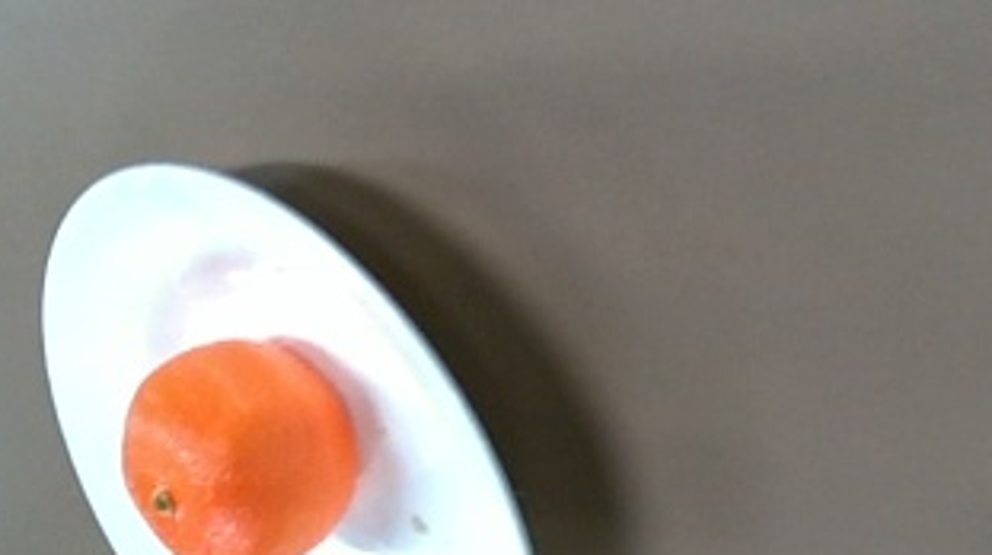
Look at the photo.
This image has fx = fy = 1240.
Operator: How wide is the orange seen at (237, 438) where the fingers would close on it? Spell it out.
Robot: Seven centimetres.
Operator: From the camera, how far is the orange seen at (237, 438)? Spell it out.
Robot: Thirty-five centimetres.
